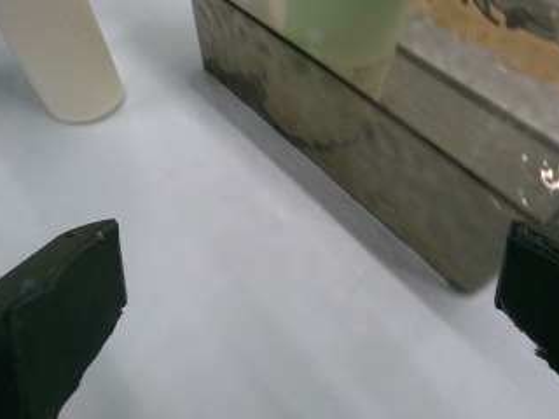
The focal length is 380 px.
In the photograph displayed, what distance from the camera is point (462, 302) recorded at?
0.682 feet

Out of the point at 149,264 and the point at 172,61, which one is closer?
the point at 149,264

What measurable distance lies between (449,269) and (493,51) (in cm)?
17.1

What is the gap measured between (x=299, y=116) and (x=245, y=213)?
0.226 ft

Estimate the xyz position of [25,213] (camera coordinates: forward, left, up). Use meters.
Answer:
(0.230, 0.156, -0.003)

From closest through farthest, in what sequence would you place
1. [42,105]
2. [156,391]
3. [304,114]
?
[156,391] < [304,114] < [42,105]

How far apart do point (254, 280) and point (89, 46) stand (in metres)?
0.18

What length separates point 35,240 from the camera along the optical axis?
0.726ft

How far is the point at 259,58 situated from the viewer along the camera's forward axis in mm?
232

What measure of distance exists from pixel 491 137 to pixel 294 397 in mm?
223

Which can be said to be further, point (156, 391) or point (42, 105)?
point (42, 105)

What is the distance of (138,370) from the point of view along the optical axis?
0.18 metres

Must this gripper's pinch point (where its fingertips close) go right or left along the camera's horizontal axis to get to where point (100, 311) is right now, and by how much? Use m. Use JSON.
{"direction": "left", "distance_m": 0.043}

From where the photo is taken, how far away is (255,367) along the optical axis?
18.7 centimetres

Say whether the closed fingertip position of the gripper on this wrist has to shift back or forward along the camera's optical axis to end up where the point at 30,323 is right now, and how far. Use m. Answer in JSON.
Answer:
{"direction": "back", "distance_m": 0.056}

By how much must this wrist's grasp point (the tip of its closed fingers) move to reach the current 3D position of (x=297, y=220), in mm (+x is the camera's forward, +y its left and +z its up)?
(120, -4, -1)

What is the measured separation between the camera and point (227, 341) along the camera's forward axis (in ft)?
0.64

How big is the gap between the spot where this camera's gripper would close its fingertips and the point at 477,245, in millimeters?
106

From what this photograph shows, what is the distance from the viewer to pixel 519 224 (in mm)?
79

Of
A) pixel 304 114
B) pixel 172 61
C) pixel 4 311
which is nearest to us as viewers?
pixel 4 311

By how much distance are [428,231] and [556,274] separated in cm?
13.3

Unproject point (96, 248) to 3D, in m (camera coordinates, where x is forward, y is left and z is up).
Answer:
(0.074, 0.036, -0.008)

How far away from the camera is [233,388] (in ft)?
0.60

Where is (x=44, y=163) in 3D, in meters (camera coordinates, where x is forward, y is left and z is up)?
(0.251, 0.157, 0.031)

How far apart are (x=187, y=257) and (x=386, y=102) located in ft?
0.61

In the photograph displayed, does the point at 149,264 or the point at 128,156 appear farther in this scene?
the point at 128,156

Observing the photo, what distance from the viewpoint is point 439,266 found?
20.9 centimetres
